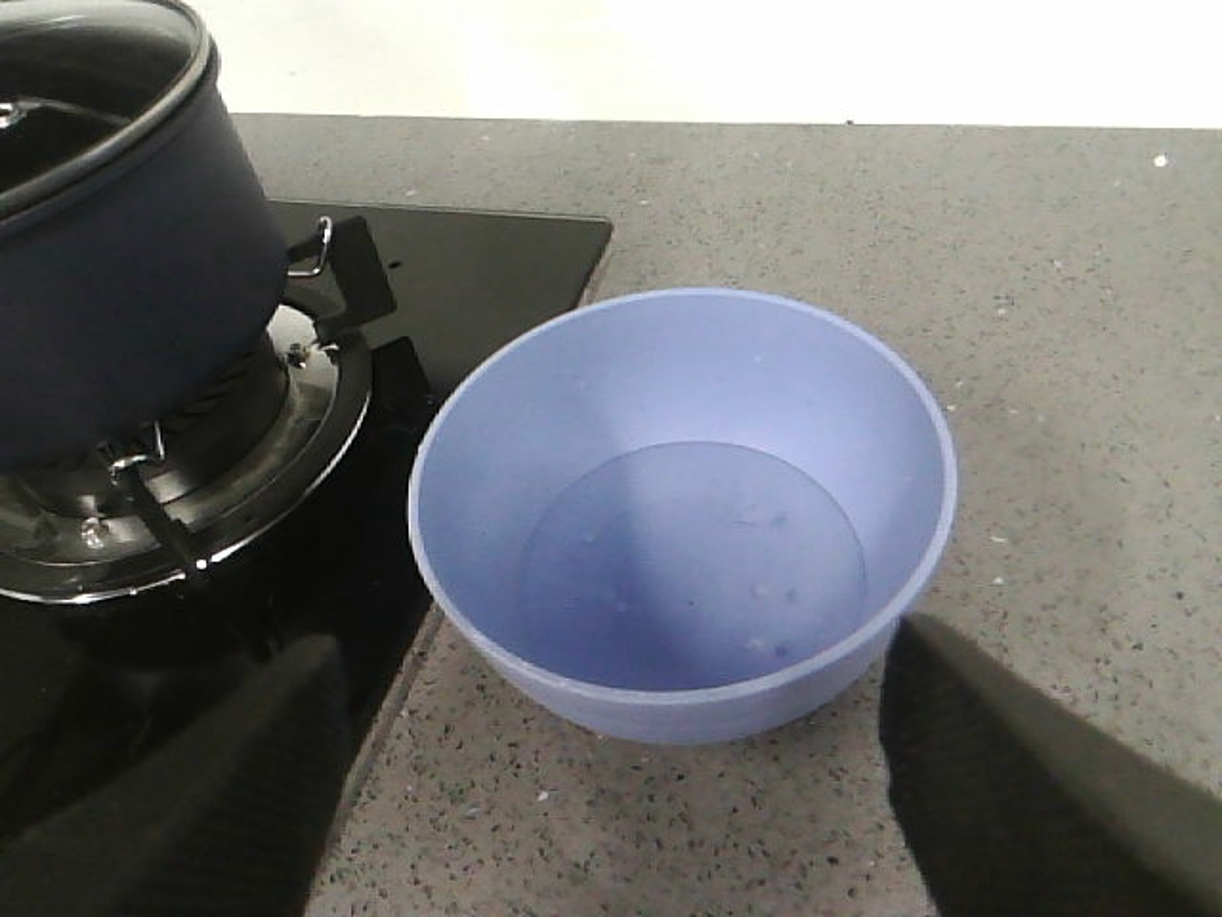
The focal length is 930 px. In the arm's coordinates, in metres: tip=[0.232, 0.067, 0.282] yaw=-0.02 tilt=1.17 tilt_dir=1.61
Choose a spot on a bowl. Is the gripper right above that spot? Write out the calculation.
Bowl: pixel (680, 501)
Going straight down, the gripper lands: below the image
Error right in the image ≈ 0.003 m
Error up in the image ≈ 0.155 m
Image right, in the arm's axes = (cos(yaw), sin(yaw)) = (cos(-0.02), sin(-0.02)) = (1.000, -0.020)
Image up, in the arm's axes = (-sin(yaw), cos(yaw)) = (0.020, 1.000)
Move = error right × image right + error up × image up = 0.003 × (1.000, -0.020) + 0.155 × (0.020, 1.000) = (0.006, 0.155) m
Target = tip + move = (0.232, 0.067) + (0.006, 0.155) = (0.238, 0.222) m
Distance to move = √(0.006² + 0.155²) = 0.155 m
Lined up (within 0.02 m)? 0.155 ≥ 0.02, so no
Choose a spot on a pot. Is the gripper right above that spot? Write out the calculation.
Pot: pixel (142, 247)
Going straight down, the gripper lands: below the image
Error right in the image ≈ -0.140 m
Error up in the image ≈ 0.175 m
Image right, in the arm's axes = (cos(yaw), sin(yaw)) = (cos(-0.02), sin(-0.02)) = (1.000, -0.020)
Image up, in the arm's axes = (-sin(yaw), cos(yaw)) = (0.020, 1.000)
Move = error right × image right + error up × image up = -0.140 × (1.000, -0.020) + 0.175 × (0.020, 1.000) = (-0.137, 0.178) m
Target = tip + move = (0.232, 0.067) + (-0.137, 0.178) = (0.095, 0.245) m
Distance to move = √((-0.137)² + 0.178²) = 0.225 m
Lined up (within 0.02 m)? 0.225 ≥ 0.02, so no
